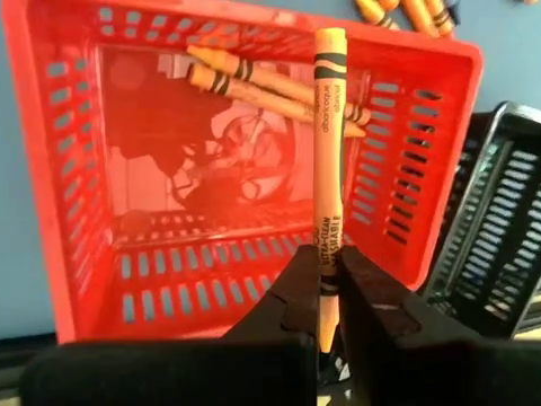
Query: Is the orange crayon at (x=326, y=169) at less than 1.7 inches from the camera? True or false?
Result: False.
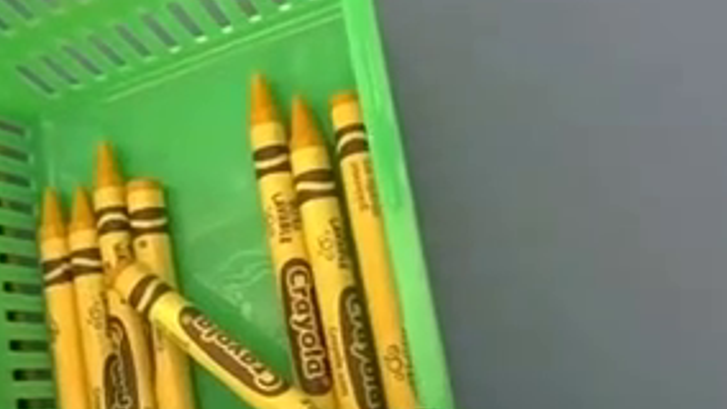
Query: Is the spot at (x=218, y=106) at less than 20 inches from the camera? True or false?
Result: True.
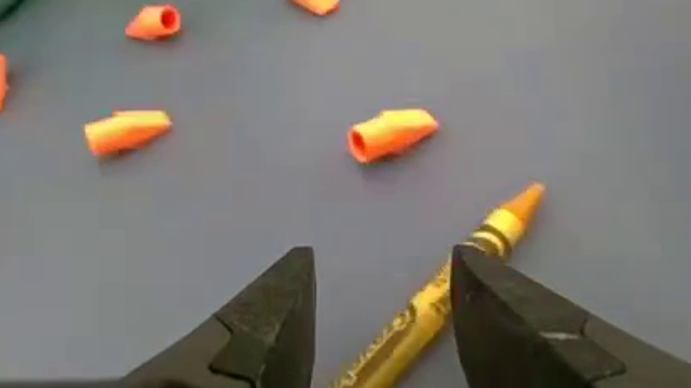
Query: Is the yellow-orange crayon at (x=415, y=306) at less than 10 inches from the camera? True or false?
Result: True.
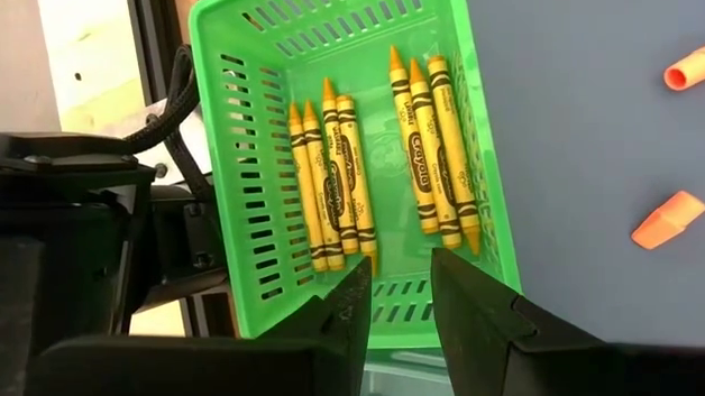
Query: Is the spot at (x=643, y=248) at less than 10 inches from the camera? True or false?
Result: True.
